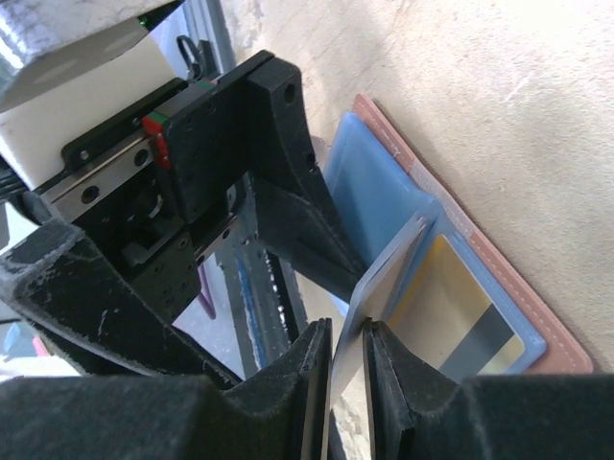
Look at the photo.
Operator: Could you estimate how far the point at (x=347, y=121) is from the camera? In inches, please. No need to be exact. Answer in a sentence.
Robot: It's 9 in away.
Operator: Could you estimate how far the point at (x=51, y=238) is from the camera? In inches, please. No need to be exact. Answer in a sentence.
Robot: It's 4 in away.
Operator: Could you estimate how far the point at (x=232, y=75) is from the camera? In inches, please. No need to be exact. Answer in a sentence.
Robot: It's 6 in away.
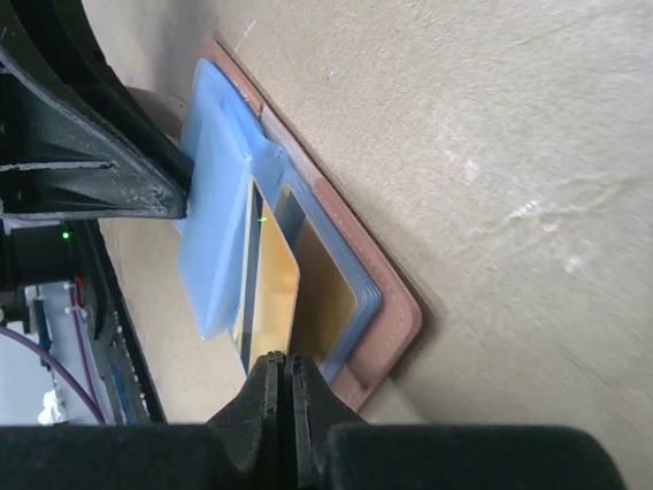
Operator: Could you estimate how far the point at (x=409, y=132) is from the camera? In inches, please. No need to be exact. Answer in a sentence.
Robot: It's 5 in away.
Operator: Could you estimate how far the point at (x=402, y=9) is from the camera? In inches, please. No need to be exact. Answer in a sentence.
Robot: It's 5 in away.
Operator: Could you estimate how far the point at (x=569, y=212) is from the camera? In inches, please. No need to be exact. Answer in a sentence.
Robot: It's 4 in away.
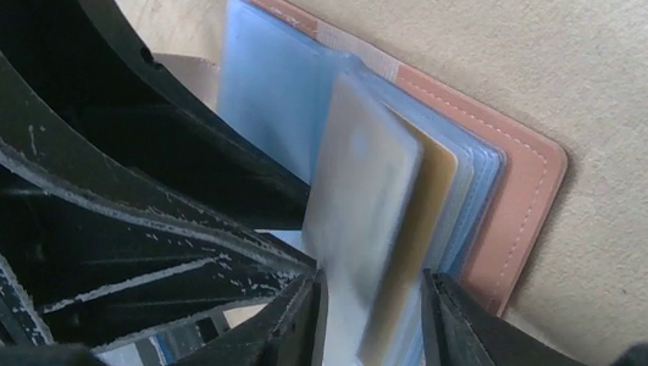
Operator: Could you estimate how far the point at (x=447, y=309) is from the camera? In inches, please. No need to be exact. Answer in a sentence.
Robot: It's 5 in away.
Operator: Could you estimate how far the point at (x=643, y=156) is from the camera? In inches, please. No need to be exact. Answer in a sentence.
Robot: It's 4 in away.
Operator: Could you estimate how far the point at (x=633, y=125) is from the camera? In inches, please. No need to be exact. Answer in a sentence.
Robot: It's 4 in away.
